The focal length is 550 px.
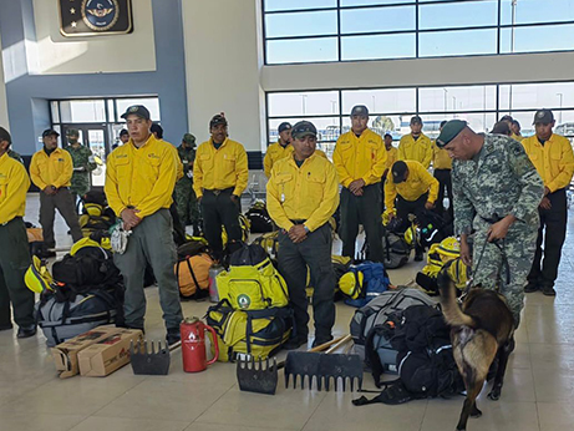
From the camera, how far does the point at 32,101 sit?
16.0 metres

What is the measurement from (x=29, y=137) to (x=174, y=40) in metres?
5.17

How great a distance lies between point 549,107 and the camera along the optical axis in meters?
13.9

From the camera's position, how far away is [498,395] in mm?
3005

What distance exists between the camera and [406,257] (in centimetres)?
646

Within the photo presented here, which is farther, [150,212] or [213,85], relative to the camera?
[213,85]

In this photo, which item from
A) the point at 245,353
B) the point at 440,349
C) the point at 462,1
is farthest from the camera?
the point at 462,1

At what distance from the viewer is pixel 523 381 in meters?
3.22

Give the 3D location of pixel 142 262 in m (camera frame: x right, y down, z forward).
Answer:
(-1.08, 0.35, 4.17)

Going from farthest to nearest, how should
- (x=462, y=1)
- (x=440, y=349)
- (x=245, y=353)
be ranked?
(x=462, y=1)
(x=245, y=353)
(x=440, y=349)

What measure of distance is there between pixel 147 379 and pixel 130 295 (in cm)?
86

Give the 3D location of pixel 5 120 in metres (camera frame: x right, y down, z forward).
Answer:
(-8.14, -2.76, 16.19)

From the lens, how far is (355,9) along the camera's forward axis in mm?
14670

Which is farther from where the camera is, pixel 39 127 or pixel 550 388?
pixel 39 127

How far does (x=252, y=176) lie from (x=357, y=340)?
11.7m

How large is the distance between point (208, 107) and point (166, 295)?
37.7 feet

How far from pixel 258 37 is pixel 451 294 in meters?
13.5

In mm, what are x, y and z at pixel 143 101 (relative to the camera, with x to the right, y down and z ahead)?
(-4141, -3304, 16039)

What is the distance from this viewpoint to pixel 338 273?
5183 millimetres

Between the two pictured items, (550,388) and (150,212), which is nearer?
(550,388)

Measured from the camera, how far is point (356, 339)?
11.6 feet

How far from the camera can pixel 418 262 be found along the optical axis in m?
6.70

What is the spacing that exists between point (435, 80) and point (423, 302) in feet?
38.2
